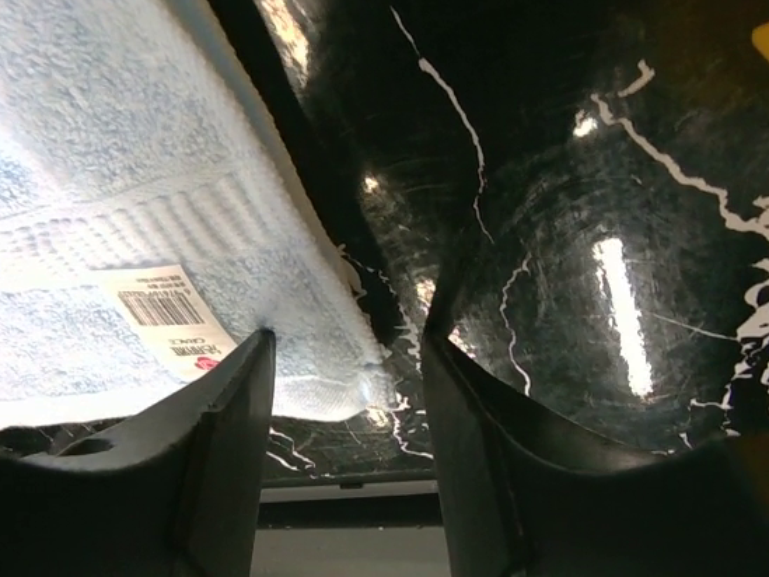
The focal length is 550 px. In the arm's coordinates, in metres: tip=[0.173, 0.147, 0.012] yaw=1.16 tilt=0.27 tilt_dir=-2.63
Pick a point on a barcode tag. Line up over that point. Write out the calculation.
Barcode tag: at (160, 313)
Going straight down, the gripper lands at: (347, 346)
Gap right in the image ≈ -0.053 m
Gap up in the image ≈ 0.005 m
Image right, in the arm's axes = (cos(yaw), sin(yaw)) = (cos(1.16), sin(1.16)) = (0.399, 0.917)
Image up, in the arm's axes = (-sin(yaw), cos(yaw)) = (-0.917, 0.399)
Move = gap right * image right + gap up * image up = -0.053 * (0.399, 0.917) + 0.005 * (-0.917, 0.399) = (-0.026, -0.047) m
Target = tip + move = (0.173, 0.147) + (-0.026, -0.047) = (0.147, 0.100) m
Distance to move = sqrt((-0.026)^2 + (-0.047)^2) = 0.054 m
Lined up already (within 0.02 m)? 0.054 >= 0.02, so no
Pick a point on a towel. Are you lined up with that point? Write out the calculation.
Towel: at (70, 157)
Going straight down, the gripper lands at: (347, 346)
Gap right in the image ≈ -0.060 m
Gap up in the image ≈ 0.053 m
Image right, in the arm's axes = (cos(yaw), sin(yaw)) = (cos(1.16), sin(1.16)) = (0.399, 0.917)
Image up, in the arm's axes = (-sin(yaw), cos(yaw)) = (-0.917, 0.399)
Move = gap right * image right + gap up * image up = -0.060 * (0.399, 0.917) + 0.053 * (-0.917, 0.399) = (-0.073, -0.034) m
Target = tip + move = (0.173, 0.147) + (-0.073, -0.034) = (0.100, 0.113) m
Distance to move = sqrt((-0.073)^2 + (-0.034)^2) = 0.081 m
Lined up (within 0.02 m)? 0.081 >= 0.02, so no
